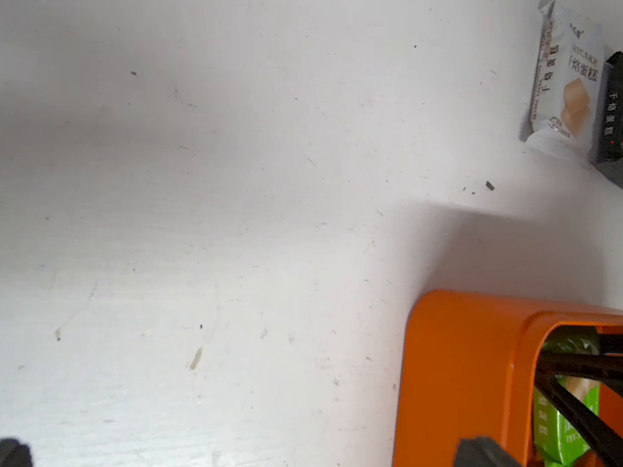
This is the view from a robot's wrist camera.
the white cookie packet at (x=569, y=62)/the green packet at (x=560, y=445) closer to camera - The green packet.
